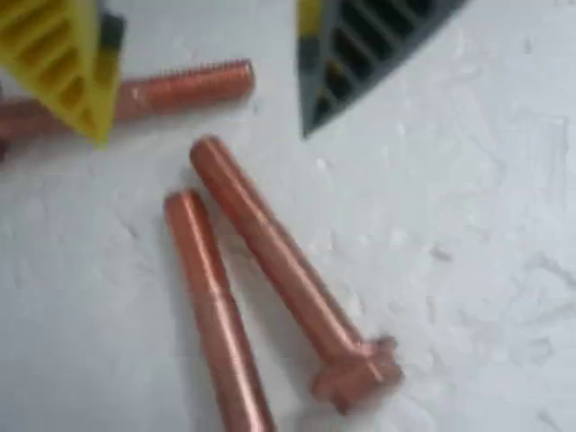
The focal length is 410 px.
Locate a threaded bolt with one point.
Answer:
(181,90)

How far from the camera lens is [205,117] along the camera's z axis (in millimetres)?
200
